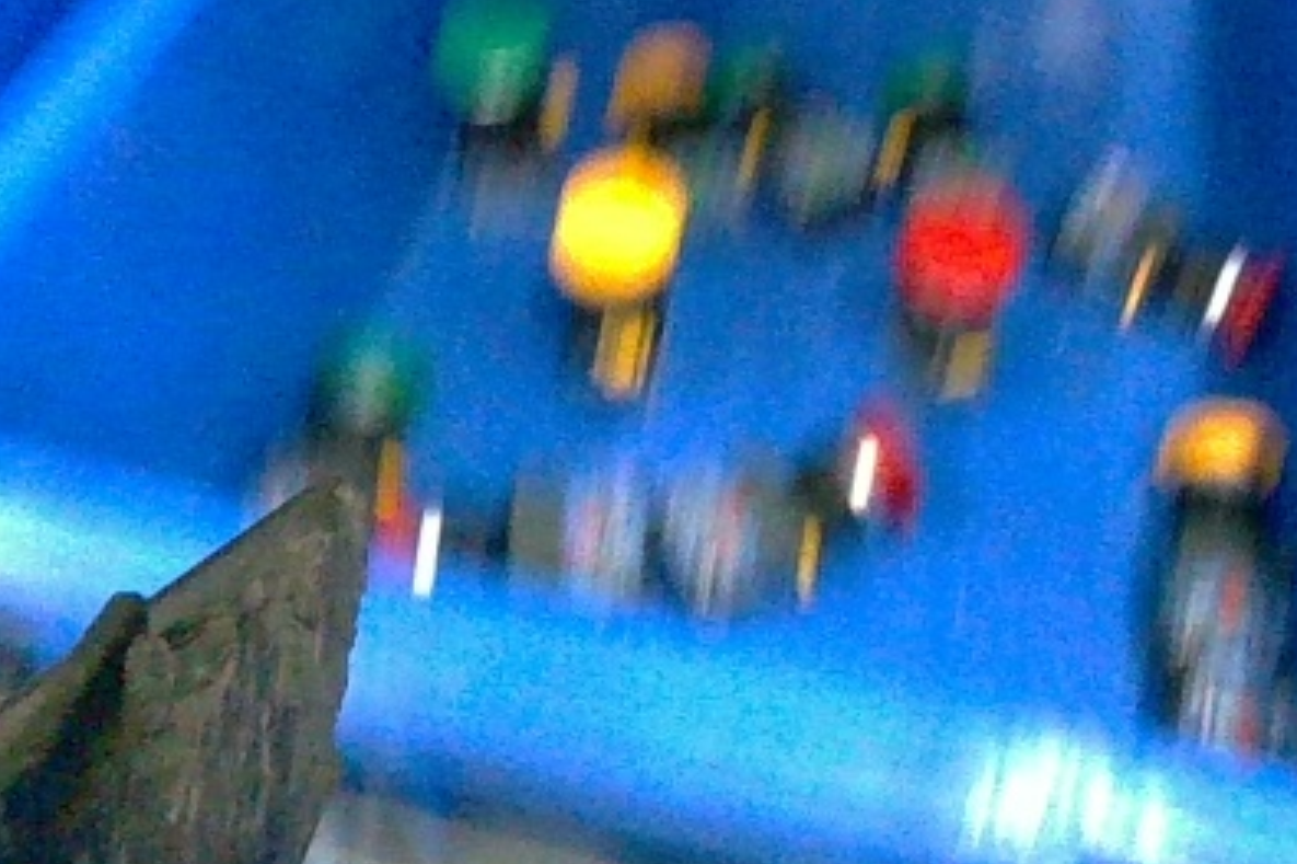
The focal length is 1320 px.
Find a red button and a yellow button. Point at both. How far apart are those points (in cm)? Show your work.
Red button: at (967, 231), depth ≈ 42.8 cm
Yellow button: at (625, 198), depth ≈ 40.3 cm
Offset in the image plane ≈ 10.9 cm
Depth offset = 42.8 - 40.3 = 2.5 cm
Straight-line distance = sqrt(offset in the image plane^2 + depth offset^2) = sqrt(10.9^2 + 2.5^2) = 11.2 cm
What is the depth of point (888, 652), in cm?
36.8
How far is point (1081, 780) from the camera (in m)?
0.205
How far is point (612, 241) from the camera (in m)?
0.394
